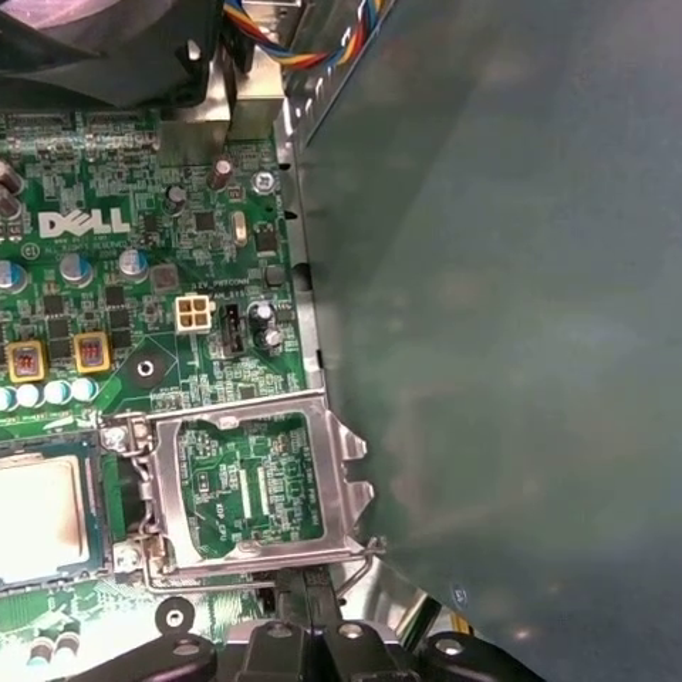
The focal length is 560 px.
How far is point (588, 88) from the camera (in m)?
0.070
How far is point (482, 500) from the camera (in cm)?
10.5
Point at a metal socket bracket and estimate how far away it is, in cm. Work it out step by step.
Position in the image: (344, 498)
Edge pixels: (230, 403), (252, 571)
Span in pixels = sqrt((252 - 230)**2 + (571 - 403)**2) = 169 px
True span ~ 4.9 cm
Depth = focal length * true span / span in pixels = 560 * 4.9 / 169 = 16.2 cm
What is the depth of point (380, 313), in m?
0.142
